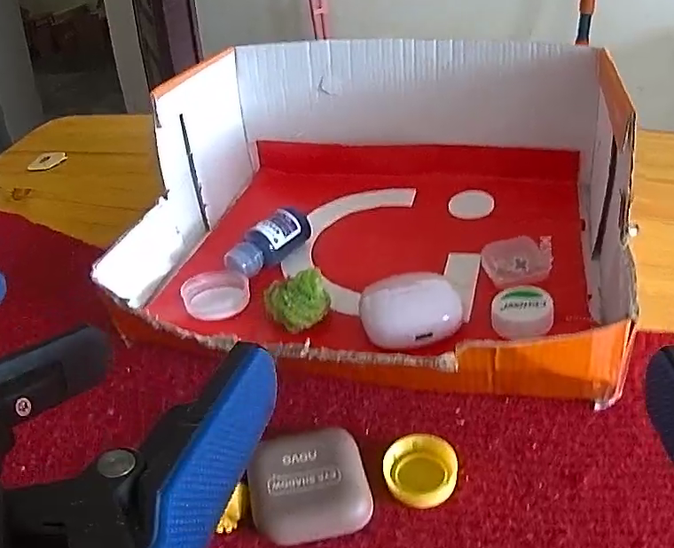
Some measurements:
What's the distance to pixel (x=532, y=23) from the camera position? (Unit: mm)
The depth is 1206 millimetres.
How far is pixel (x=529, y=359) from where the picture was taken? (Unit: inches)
Somewhere near 8.2 inches.
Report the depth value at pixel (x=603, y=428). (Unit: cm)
Somewhere near 22.3 centimetres.
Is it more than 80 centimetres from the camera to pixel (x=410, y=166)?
nope
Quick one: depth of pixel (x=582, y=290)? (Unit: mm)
The depth is 289 millimetres.
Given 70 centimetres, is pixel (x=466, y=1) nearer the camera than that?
nope
